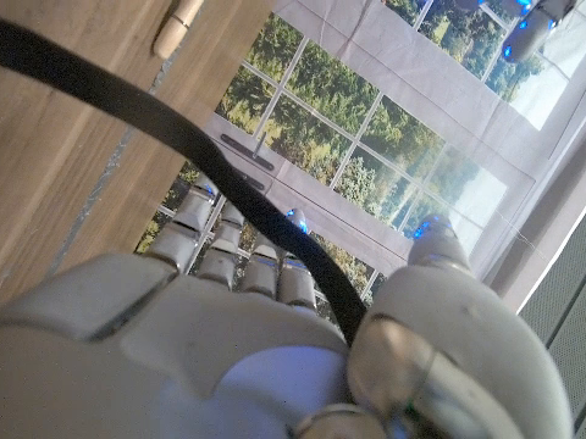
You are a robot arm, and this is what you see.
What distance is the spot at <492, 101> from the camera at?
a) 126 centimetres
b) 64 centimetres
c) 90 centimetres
b) 64 centimetres

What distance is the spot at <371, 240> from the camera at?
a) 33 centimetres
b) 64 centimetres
b) 64 centimetres

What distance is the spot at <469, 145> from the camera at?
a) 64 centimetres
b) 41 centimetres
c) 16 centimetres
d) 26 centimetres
a) 64 centimetres

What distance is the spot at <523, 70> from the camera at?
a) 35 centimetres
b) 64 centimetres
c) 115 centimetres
b) 64 centimetres

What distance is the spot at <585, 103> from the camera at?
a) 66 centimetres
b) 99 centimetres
a) 66 centimetres

